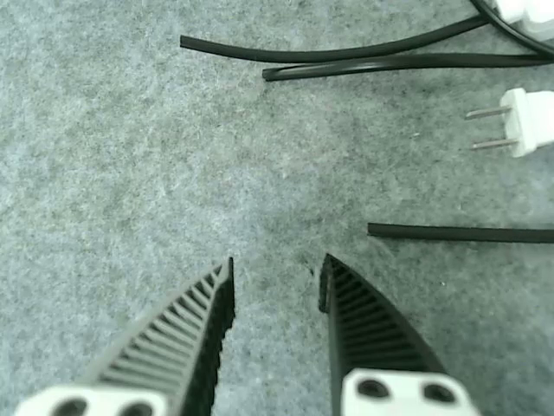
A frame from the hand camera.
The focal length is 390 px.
(1) Next, the distance between the carpet at (130, 156) and the spot at (469, 86). [metres] Just the number.
Solution: 0.15
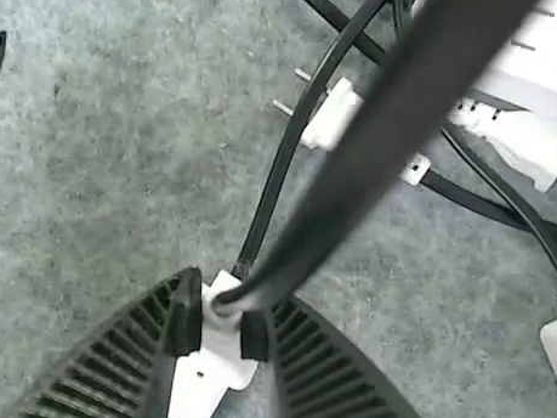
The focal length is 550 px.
(2) Next, the distance between the spot at (392, 225) and the white plug at (194, 377). [metres] Just the number.
Solution: 0.08
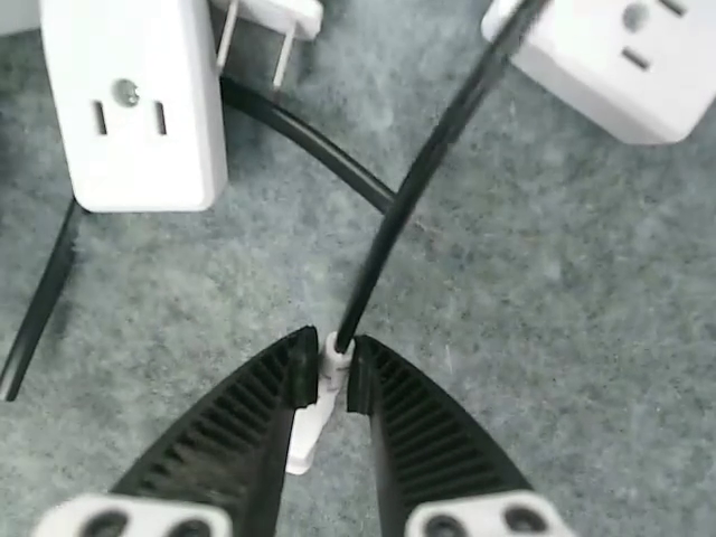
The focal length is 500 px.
(3) Next, the distance between the outlet at (134, 107) and the thin white plug at (316, 415). [metres] Just the number.
Solution: 0.08
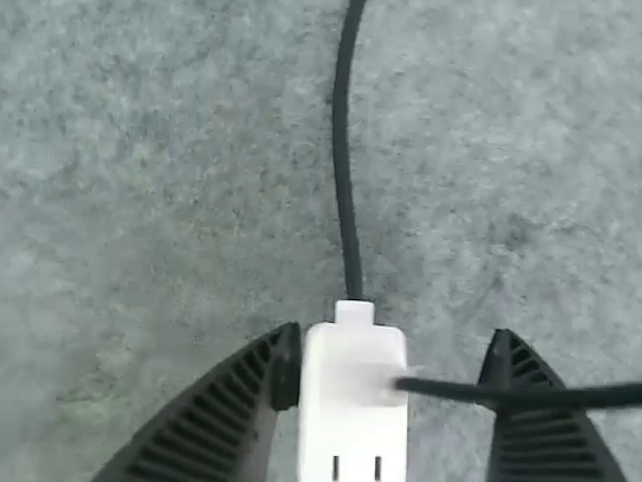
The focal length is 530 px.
(4) Next, the distance between the spot at (88, 213) and the spot at (275, 382). [metres] Just the number.
Solution: 0.10
